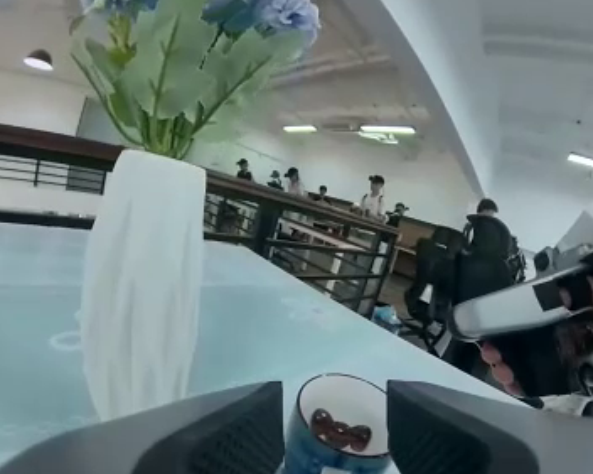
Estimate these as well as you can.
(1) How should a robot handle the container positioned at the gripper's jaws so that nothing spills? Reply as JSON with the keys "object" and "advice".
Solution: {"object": "cup", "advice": "Grip it gently by the sides, keep it upright and move it slowly so the dark red-brown items inside stay in."}
(2) How distant is the spot at pixel (373, 338) from the white vase at (144, 285)? [cm]
Solution: 46.0
(3) Along the optical axis, what's the offset from the white vase at (144, 285) to the spot at pixel (551, 225)? [cm]
Solution: 305.2
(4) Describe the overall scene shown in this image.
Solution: A gripper reaches toward a cup holding small dark reddish-brown items on a light blue surface, with a white vase of blue flowers to the left. Behind a railing in a large white-walled room, several people are visible, some wearing dark caps. Another person sits at the right near some robotic equipment, and bright lights hang from the ceiling.
(5) distance camera the spot at pixel (347, 336)
[cm]
Solution: 45.8
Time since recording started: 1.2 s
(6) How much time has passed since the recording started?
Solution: 1.2 s have passed since the recording started.
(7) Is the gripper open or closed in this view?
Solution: Open, with a gap between the jaws
